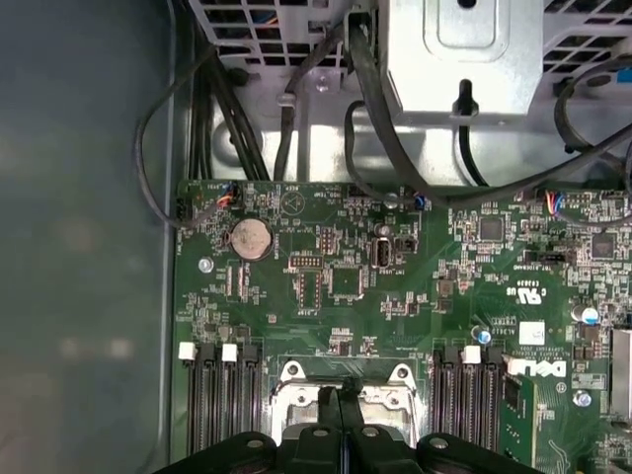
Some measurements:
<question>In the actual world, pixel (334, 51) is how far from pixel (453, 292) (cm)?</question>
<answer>Just about 13.6 cm.</answer>
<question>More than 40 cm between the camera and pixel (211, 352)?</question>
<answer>no</answer>
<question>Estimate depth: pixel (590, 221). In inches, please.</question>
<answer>Close to 8.0 in.</answer>
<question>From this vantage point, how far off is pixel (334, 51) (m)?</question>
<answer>Looks like 0.191 m.</answer>
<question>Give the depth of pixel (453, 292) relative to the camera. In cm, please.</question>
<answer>It's roughly 20.3 cm from the lens.</answer>
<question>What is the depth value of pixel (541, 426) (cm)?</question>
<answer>Looks like 20.1 cm.</answer>
